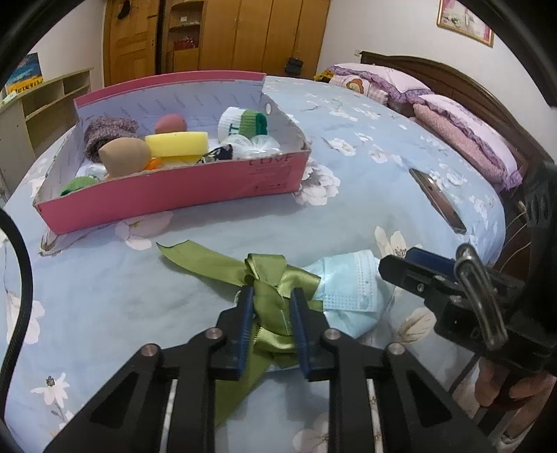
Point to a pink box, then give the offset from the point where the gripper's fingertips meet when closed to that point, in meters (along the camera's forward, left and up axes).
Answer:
[167,195], offset (0.033, 0.085, 0.071)

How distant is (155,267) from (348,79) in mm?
1608

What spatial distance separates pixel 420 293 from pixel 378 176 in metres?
0.222

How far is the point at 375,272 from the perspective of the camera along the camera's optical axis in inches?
5.75

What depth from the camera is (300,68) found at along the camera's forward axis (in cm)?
215.7

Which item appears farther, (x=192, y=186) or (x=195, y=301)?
(x=192, y=186)

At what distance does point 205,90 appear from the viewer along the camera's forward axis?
229 millimetres

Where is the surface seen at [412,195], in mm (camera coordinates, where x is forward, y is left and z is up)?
(270, -221, 66)

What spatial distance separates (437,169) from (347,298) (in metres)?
0.535

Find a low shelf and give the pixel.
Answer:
(42, 105)

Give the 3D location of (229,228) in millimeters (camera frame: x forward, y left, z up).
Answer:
(177, 33, 8)

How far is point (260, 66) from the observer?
2097mm

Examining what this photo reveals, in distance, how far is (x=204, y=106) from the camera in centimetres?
25.0

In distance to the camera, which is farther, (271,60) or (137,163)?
(271,60)

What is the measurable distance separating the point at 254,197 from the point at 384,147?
0.360 metres

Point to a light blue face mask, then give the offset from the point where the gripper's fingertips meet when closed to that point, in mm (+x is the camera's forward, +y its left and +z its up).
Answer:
[352, 286], offset (6, -57, 2)

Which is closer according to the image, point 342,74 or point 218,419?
point 218,419

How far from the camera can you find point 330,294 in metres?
0.134

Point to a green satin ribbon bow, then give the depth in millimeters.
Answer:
(272, 279), 127 millimeters

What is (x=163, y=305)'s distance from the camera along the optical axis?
12.6cm

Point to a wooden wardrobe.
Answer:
(223, 35)

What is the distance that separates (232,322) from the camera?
8.5 centimetres
